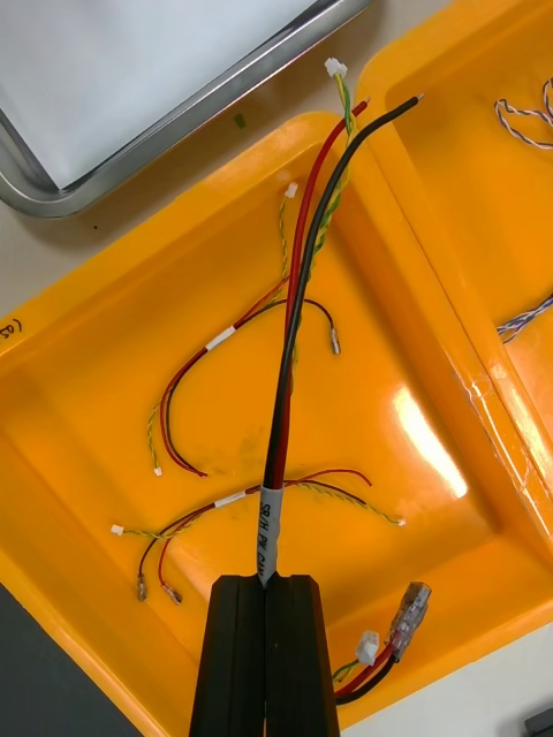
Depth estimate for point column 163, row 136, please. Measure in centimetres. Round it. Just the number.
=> 25
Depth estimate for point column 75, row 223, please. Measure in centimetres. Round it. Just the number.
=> 29
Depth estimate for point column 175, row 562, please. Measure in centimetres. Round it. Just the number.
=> 34
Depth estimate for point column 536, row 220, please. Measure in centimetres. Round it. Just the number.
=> 29
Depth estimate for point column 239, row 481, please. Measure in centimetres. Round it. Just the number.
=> 33
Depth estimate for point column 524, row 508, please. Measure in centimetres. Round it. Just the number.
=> 27
